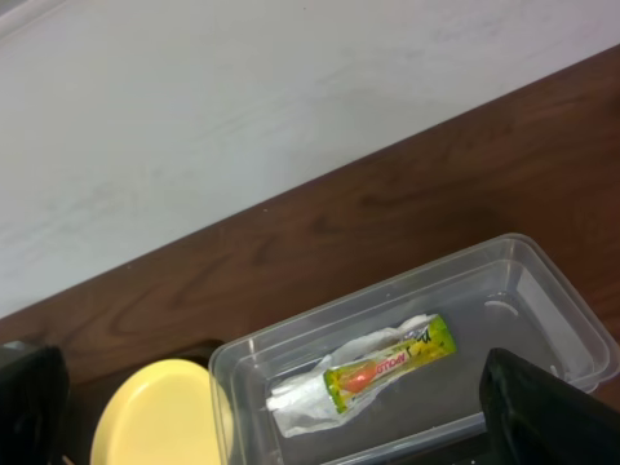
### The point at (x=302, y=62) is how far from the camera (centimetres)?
around 47.8 cm

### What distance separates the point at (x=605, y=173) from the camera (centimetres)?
around 50.8 cm

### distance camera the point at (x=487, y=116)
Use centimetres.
around 59.7 cm

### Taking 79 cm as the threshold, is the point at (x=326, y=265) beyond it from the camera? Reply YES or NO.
NO

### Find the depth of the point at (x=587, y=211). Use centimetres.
around 49.1 cm

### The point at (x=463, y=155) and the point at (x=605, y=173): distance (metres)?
around 0.153 m

